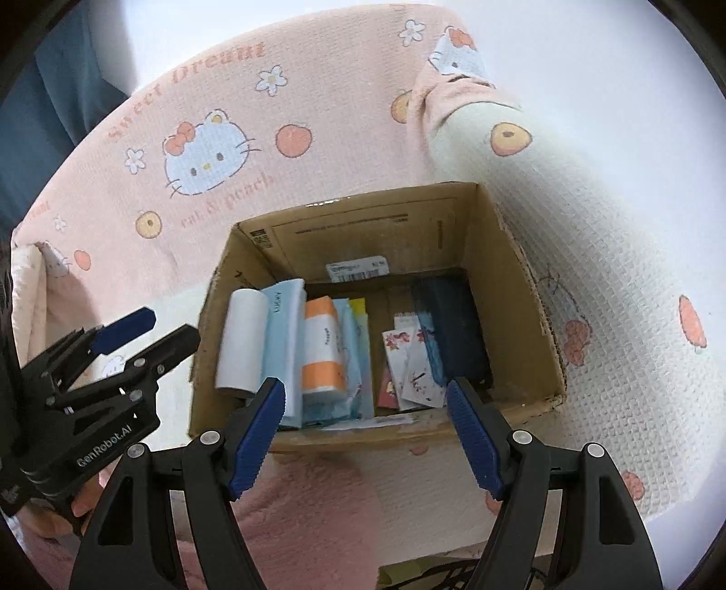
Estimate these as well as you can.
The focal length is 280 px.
viewer distance to pixel (144, 339)	0.473 meters.
range pixel (211, 361) to pixel (420, 384)	0.235 meters.
pixel (296, 109) range from camera	0.382 meters.
estimated depth of pixel (229, 463)	0.063 meters.
